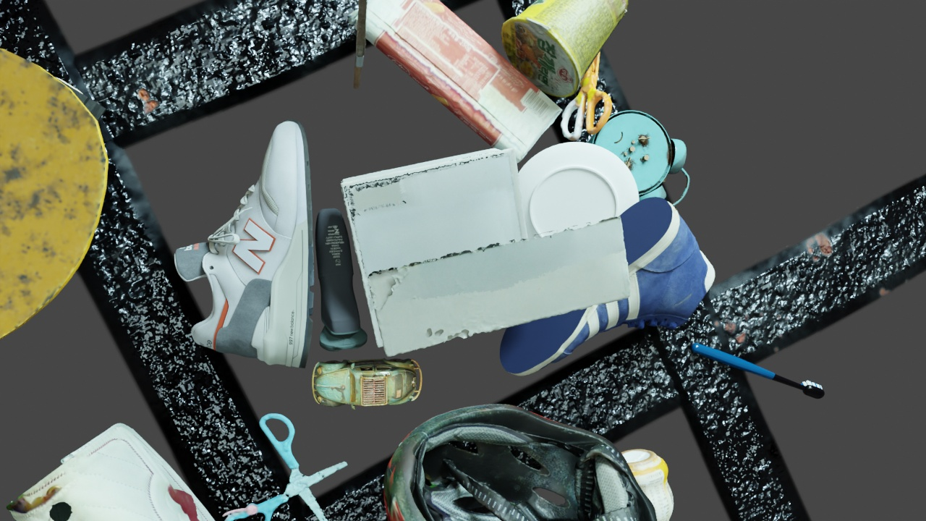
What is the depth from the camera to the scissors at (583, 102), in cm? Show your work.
Opposite edges: (600, 59), (561, 128)
Physical span across the view ~ 8.5 cm
Span in the image = sqrt((600 - 561)**2 + (128 - 59)**2) = 79 px
Focal length ~ 660 px
Depth = focal length * physical span / span in the image = 660 * 8.5 / 79 = 71.0 cm
